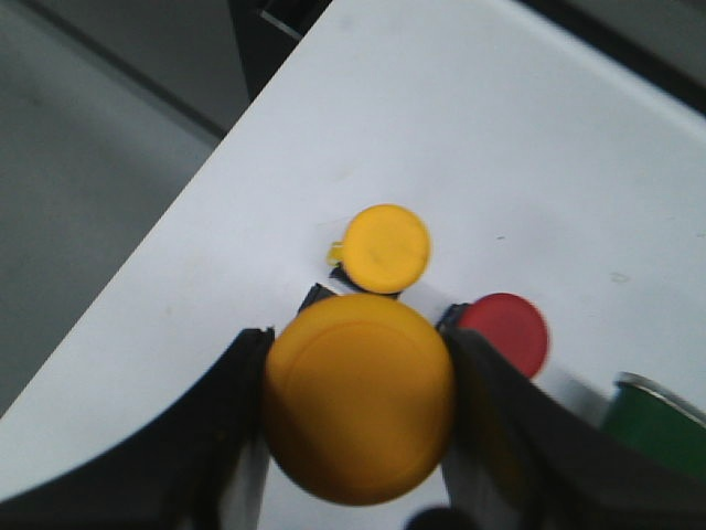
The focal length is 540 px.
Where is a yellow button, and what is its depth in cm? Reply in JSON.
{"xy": [359, 394], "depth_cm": 10.3}
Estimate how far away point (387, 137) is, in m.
0.32
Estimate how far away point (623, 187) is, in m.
0.32
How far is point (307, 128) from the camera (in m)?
0.31
